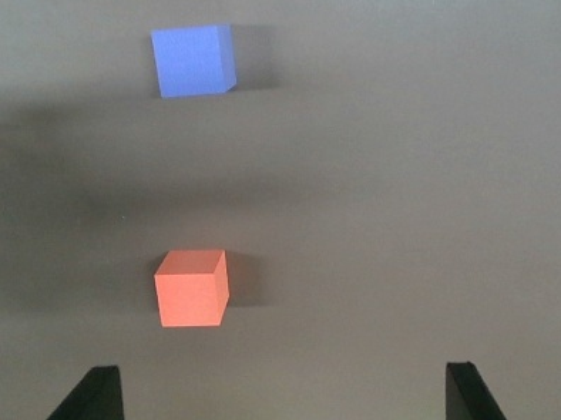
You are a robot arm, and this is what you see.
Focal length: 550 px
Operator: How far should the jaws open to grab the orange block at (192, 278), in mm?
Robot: 74 millimetres
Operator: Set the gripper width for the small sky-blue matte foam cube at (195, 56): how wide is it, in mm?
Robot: 68 millimetres
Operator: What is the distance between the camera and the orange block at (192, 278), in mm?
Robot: 557 millimetres
